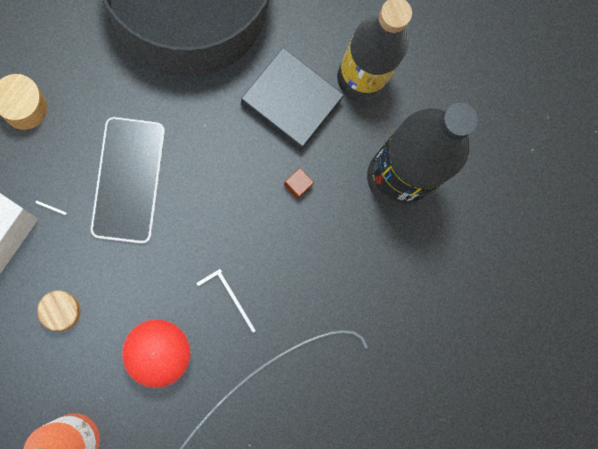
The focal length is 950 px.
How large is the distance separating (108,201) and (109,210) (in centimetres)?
1.1

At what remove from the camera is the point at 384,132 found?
1159mm

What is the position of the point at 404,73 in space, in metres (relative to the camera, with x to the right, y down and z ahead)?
(0.129, -0.185, 1.170)

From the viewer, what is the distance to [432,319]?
3.727 feet

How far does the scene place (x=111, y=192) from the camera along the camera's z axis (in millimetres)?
1114

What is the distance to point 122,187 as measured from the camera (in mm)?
1116

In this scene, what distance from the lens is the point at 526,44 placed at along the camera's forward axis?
3.895 ft

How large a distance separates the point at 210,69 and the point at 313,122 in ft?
0.458

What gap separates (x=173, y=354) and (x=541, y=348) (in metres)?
0.438

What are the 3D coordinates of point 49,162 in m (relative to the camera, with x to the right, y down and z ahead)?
(-0.296, -0.073, 1.120)

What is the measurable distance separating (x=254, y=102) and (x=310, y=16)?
139mm

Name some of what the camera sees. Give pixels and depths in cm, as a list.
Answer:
- cylinder (59, 311): 107.5 cm
- block (298, 183): 111.7 cm
- hex key (230, 294): 111.4 cm
- box (291, 99): 112.1 cm

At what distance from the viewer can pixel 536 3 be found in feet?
3.920

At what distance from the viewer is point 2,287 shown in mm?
1098

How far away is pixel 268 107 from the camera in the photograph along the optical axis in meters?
1.118
